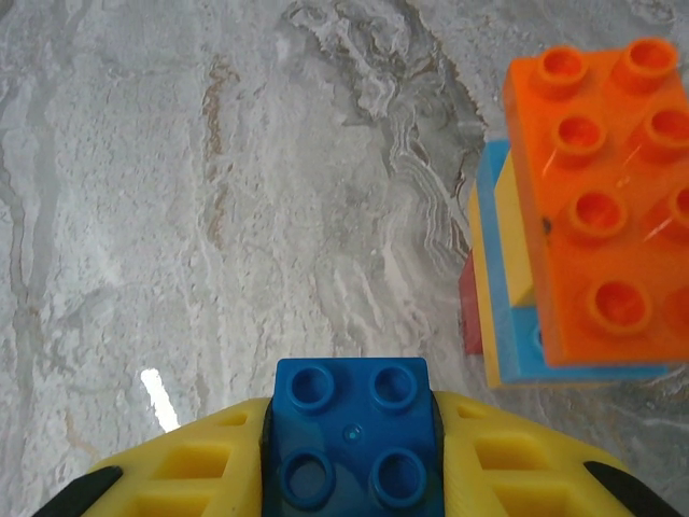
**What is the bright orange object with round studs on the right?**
A toy building brick

**If I'm looking through this camera, how far away is the point at pixel <599, 237>? Measure in inches. Just the number.**
2.7

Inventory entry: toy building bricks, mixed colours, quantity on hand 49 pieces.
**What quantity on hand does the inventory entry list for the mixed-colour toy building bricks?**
The entry lists 49 pieces on hand.

**Looking at this photo, what's the depth of the dark blue four-stud brick at pixel <352, 414>? Measure in inches. Just the number.**
3.1

**What's the distance from my viewpoint to the point at <620, 241>? Measure in inches. Just the number.**
2.8

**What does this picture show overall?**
A yellow gripper holds a toy building brick above a grey marbled surface, next to a stack of colourful bricks.

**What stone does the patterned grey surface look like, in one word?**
Marble

